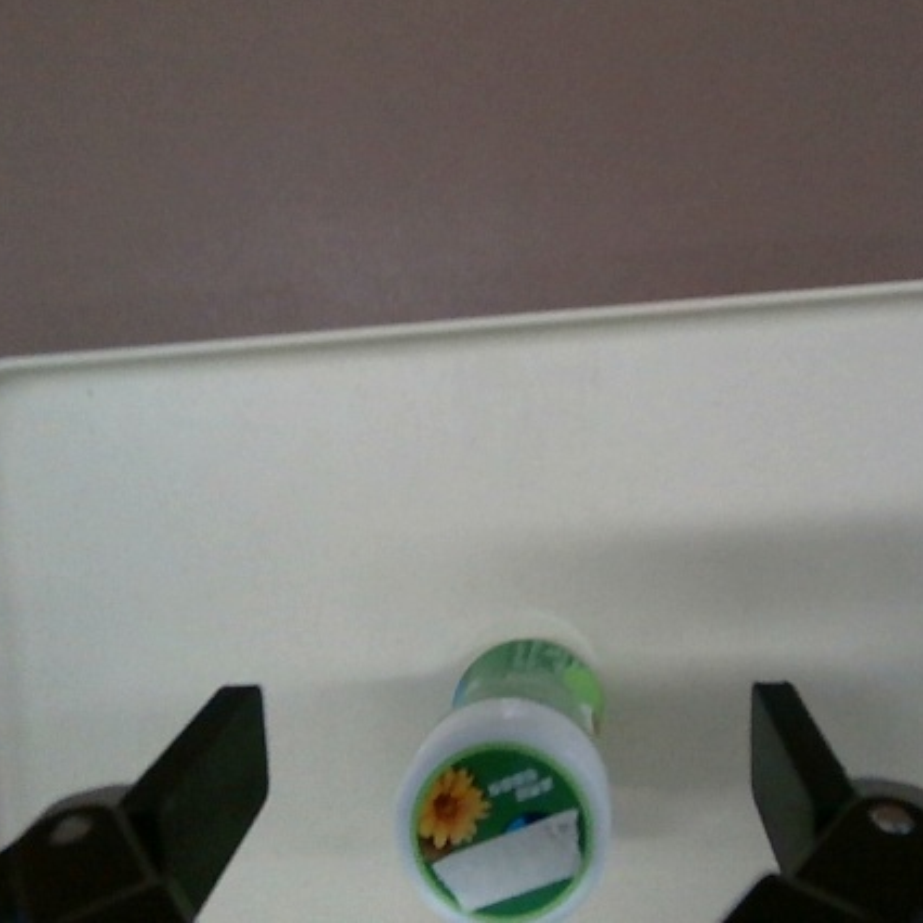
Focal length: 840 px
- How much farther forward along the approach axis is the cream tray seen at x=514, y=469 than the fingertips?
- Approx. 142 mm
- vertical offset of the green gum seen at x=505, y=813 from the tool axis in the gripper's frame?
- Down: 54 mm
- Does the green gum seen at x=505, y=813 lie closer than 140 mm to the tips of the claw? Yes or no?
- Yes
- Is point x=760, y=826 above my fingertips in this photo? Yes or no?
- No
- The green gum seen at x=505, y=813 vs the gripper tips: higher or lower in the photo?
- Lower
